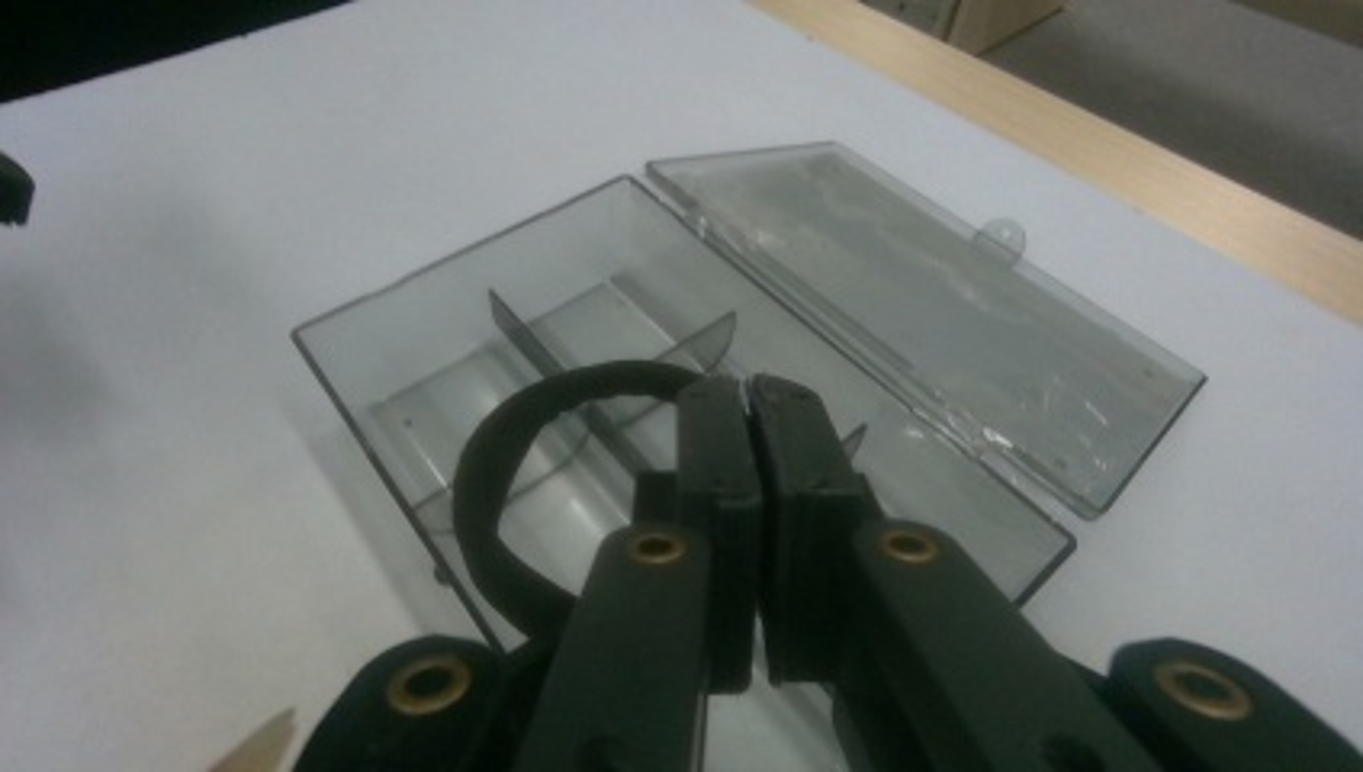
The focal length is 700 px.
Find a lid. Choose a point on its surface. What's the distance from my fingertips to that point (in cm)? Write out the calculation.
Where the fingertips would meet: pixel (735, 426), depth ≈ 11.2 cm
Lid: pixel (930, 313), depth ≈ 27.3 cm
Ahead = object depth − fingertip depth = 27.3 − 11.2 = 16.1 cm
Right of the fingertips ≈ 8.9 cm
Down from the fingertips ≈ -3.5 cm
Straight-line distance = √(ahead² + right² + down²) = √(16.1² + 8.9² + (-3.5)²) = 18.7 cm
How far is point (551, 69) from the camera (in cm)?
37.4
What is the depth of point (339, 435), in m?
0.234
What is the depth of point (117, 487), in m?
0.221
